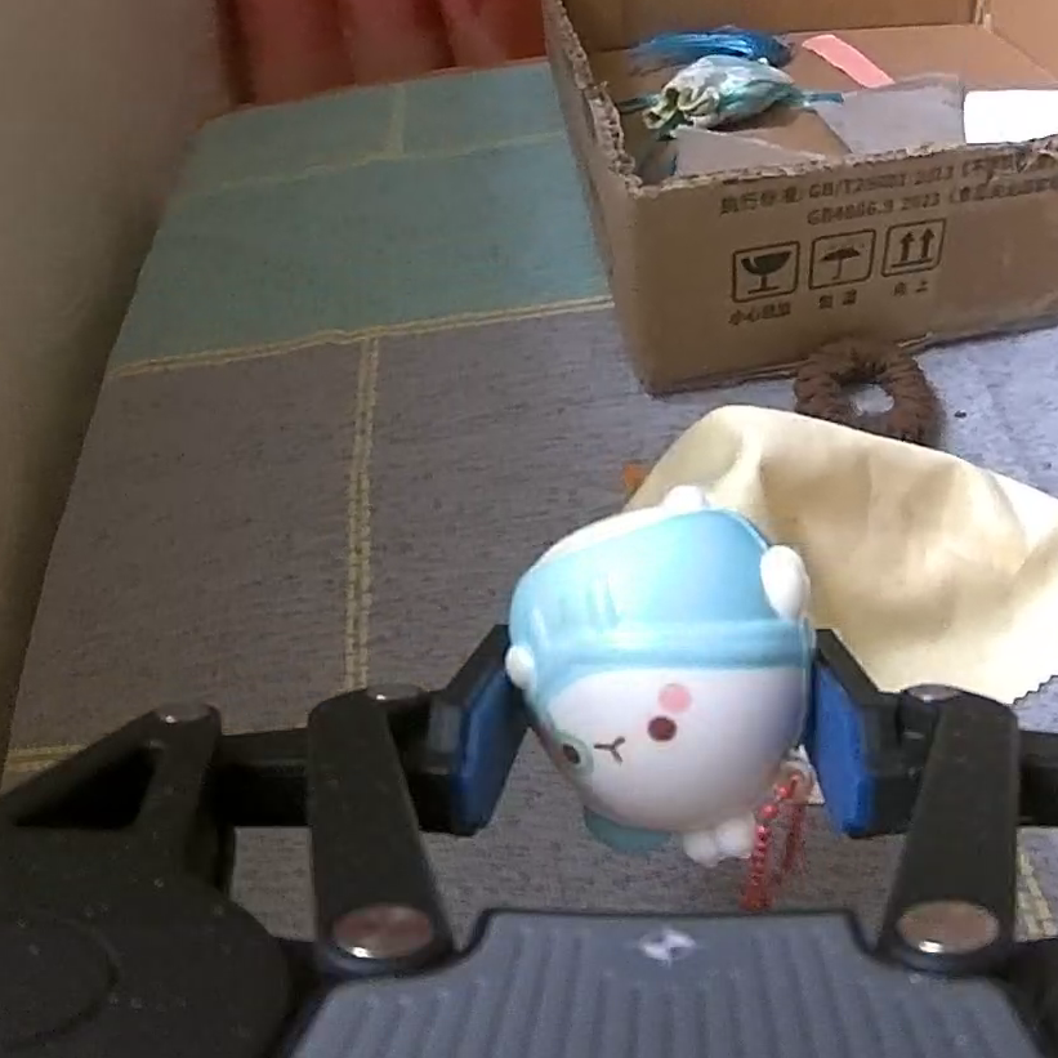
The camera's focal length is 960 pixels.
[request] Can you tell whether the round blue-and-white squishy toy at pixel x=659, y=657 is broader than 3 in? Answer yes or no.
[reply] no
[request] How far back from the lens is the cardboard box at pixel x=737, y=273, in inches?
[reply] approx. 10.8 in
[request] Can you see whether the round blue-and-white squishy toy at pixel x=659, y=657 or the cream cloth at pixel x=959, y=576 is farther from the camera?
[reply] the cream cloth
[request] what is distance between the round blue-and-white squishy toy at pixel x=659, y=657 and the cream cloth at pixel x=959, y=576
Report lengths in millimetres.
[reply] approx. 140 mm
